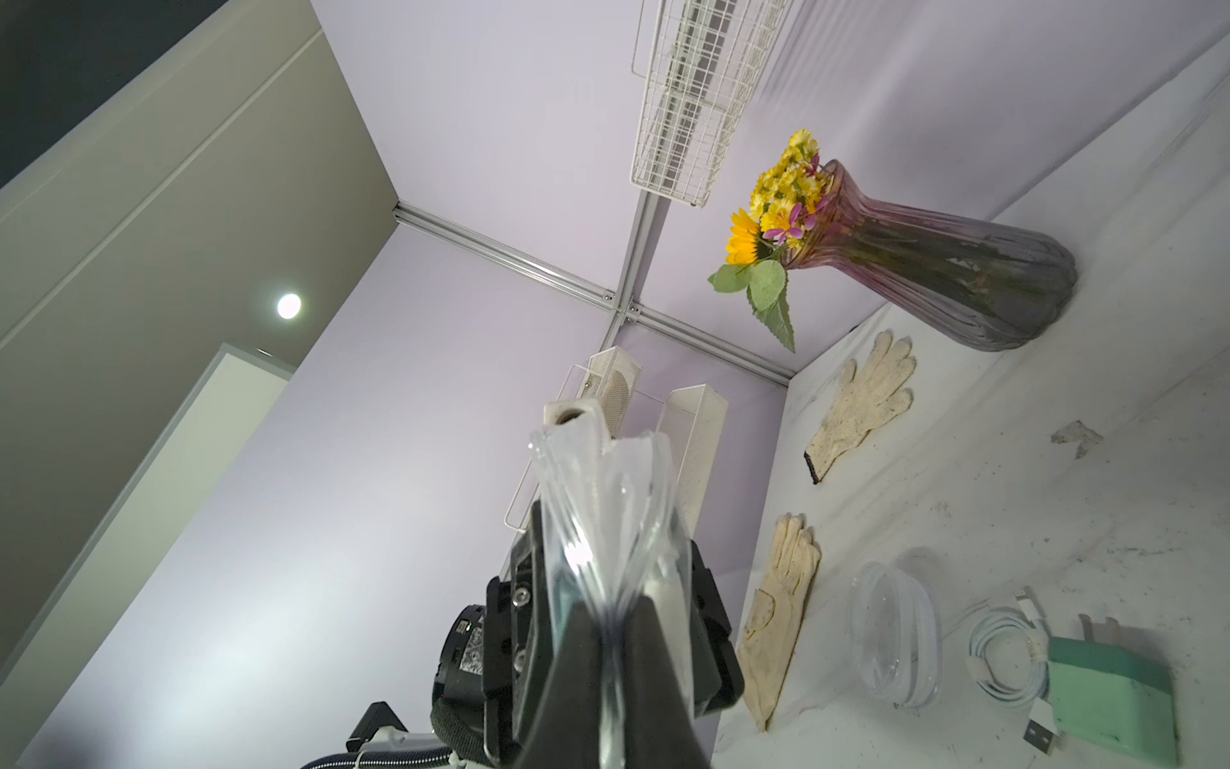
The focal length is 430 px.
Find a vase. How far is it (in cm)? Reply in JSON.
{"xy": [984, 279], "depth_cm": 37.0}
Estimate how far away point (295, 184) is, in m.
1.48
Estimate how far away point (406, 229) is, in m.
0.99
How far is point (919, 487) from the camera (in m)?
0.44
